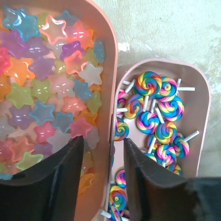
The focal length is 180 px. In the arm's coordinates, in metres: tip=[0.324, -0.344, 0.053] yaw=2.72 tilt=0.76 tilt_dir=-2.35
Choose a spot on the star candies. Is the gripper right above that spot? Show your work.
Star candies: pixel (32, 87)
Going straight down, the gripper lands at: (102, 141)
Offset right in the picture ≈ -0.055 m
Offset up in the picture ≈ 0.043 m
Picture right, in the arm's axes = (cos(yaw), sin(yaw)) = (cos(2.72), sin(2.72)) = (-0.912, 0.409)
Picture up, in the arm's axes = (-sin(yaw), cos(yaw)) = (-0.409, -0.912)
Move = offset right * picture right + offset up * picture up = -0.055 * (-0.912, 0.409) + 0.043 * (-0.409, -0.912) = (0.033, -0.062) m
Target = tip + move = (0.324, -0.344) + (0.033, -0.062) = (0.357, -0.406) m
Distance to move = sqrt(0.033^2 + (-0.062)^2) = 0.070 m
Lined up (within 0.02 m)? 0.070 >= 0.02, so no
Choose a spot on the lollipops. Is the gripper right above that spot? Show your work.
Lollipops: pixel (172, 109)
Going straight down, the gripper lands at: (102, 141)
Offset right in the picture ≈ 0.082 m
Offset up in the picture ≈ 0.022 m
Picture right, in the arm's axes = (cos(yaw), sin(yaw)) = (cos(2.72), sin(2.72)) = (-0.912, 0.409)
Picture up, in the arm's axes = (-sin(yaw), cos(yaw)) = (-0.409, -0.912)
Move = offset right * picture right + offset up * picture up = 0.082 * (-0.912, 0.409) + 0.022 * (-0.409, -0.912) = (-0.084, 0.013) m
Target = tip + move = (0.324, -0.344) + (-0.084, 0.013) = (0.240, -0.331) m
Distance to move = sqrt((-0.084)^2 + 0.013^2) = 0.085 m
Lined up (within 0.02 m)? 0.085 >= 0.02, so no
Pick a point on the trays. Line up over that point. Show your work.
Trays: pixel (110, 69)
Going straight down, the gripper lands at: (102, 141)
Offset right in the picture ≈ 0.006 m
Offset up in the picture ≈ 0.058 m
Picture right, in the arm's axes = (cos(yaw), sin(yaw)) = (cos(2.72), sin(2.72)) = (-0.912, 0.409)
Picture up, in the arm's axes = (-sin(yaw), cos(yaw)) = (-0.409, -0.912)
Move = offset right * picture right + offset up * picture up = 0.006 * (-0.912, 0.409) + 0.058 * (-0.409, -0.912) = (-0.029, -0.050) m
Target = tip + move = (0.324, -0.344) + (-0.029, -0.050) = (0.295, -0.394) m
Distance to move = sqrt((-0.029)^2 + (-0.050)^2) = 0.058 m
Already lined up (within 0.02 m)? 0.058 >= 0.02, so no
